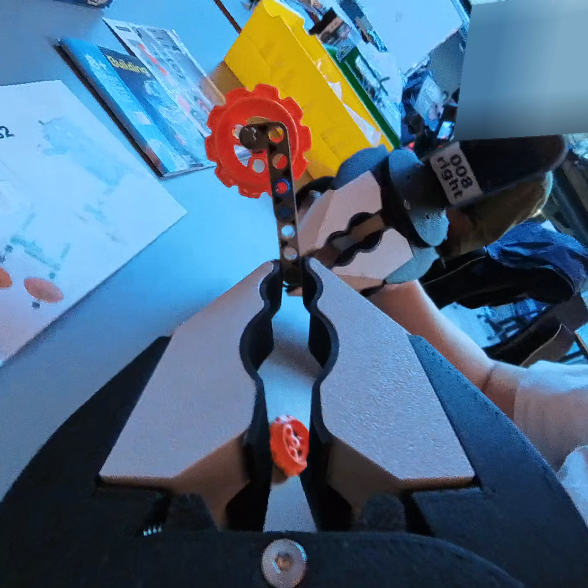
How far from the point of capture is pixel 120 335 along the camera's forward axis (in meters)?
0.212

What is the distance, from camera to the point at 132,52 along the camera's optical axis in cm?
37.4

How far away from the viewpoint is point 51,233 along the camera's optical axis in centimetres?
20.6

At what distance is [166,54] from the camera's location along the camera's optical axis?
16.73 inches

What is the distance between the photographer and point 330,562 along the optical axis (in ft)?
0.164

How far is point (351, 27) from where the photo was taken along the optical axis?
1230 mm

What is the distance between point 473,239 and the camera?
3.775ft

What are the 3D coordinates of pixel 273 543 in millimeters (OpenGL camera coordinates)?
(-3, -34, -52)

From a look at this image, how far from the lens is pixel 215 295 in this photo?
0.952ft

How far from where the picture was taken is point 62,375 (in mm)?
179
